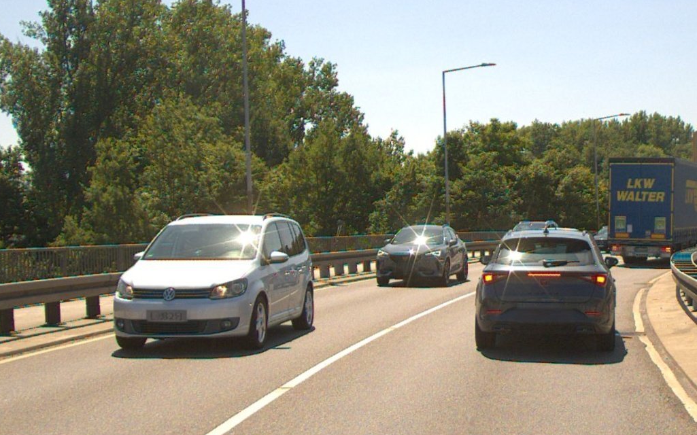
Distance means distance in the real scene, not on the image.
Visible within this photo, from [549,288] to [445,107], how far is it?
41329 mm

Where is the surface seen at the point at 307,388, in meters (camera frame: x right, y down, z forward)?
(-0.38, 1.53, 10.43)

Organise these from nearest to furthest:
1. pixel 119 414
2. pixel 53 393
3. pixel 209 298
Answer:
pixel 119 414 < pixel 53 393 < pixel 209 298

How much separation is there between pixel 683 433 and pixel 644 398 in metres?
1.82

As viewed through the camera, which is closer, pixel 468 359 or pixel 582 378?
pixel 582 378

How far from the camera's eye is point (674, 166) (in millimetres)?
40640

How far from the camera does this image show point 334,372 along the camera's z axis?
11.4 m

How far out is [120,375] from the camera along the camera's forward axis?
11.7m

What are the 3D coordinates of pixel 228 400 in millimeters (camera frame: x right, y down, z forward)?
(-1028, 1517, 9721)

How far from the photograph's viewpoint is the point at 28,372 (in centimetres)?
1196

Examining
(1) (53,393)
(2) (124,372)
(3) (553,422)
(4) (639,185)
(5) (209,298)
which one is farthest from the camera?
(4) (639,185)

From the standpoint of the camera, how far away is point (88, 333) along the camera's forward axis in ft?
51.0

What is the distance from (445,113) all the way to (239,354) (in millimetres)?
40758

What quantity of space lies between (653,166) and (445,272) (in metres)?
16.1

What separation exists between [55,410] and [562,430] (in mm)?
4251

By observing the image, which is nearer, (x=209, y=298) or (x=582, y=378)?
(x=582, y=378)

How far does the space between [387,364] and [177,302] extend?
3.00 m

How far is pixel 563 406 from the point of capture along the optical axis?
30.0 ft

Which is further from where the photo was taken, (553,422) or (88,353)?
(88,353)

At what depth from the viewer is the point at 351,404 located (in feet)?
31.0

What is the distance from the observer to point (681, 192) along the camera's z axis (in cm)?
4237

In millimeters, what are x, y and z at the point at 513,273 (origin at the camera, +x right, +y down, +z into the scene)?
(1878, 608, 12443)

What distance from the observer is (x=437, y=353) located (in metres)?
13.0
